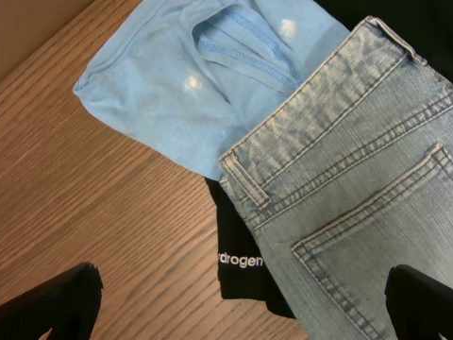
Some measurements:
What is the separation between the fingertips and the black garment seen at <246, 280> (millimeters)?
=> Roughly 175 millimeters.
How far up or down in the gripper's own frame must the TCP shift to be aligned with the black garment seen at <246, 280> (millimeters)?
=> Down 122 millimeters.
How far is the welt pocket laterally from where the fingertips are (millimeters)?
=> Right 131 millimeters.
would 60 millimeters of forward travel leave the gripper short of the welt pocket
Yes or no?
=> Yes.
